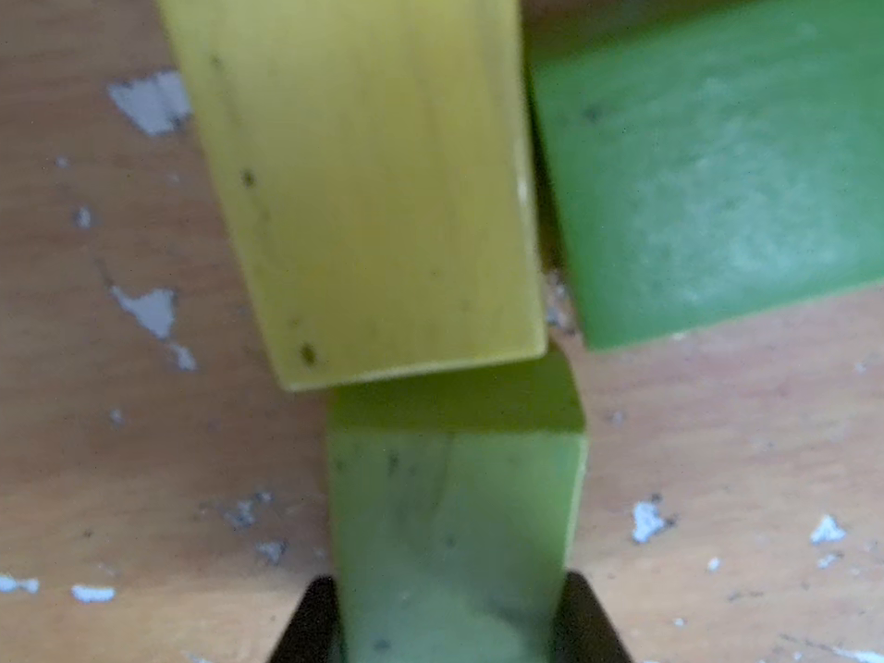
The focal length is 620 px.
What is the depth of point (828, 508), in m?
0.094
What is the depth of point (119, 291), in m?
0.075
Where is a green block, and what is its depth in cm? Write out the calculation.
Position in the image: (460, 449)
Edges: (335, 554), (568, 549)
Apparent size = sqrt((568 - 335)^2 + (554 - 549)^2) = 233 px
Physical size ≈ 2.9 cm
Depth = focal length * physical size / apparent size = 620 * 2.9 / 233 = 7.7 cm
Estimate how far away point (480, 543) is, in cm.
7.6
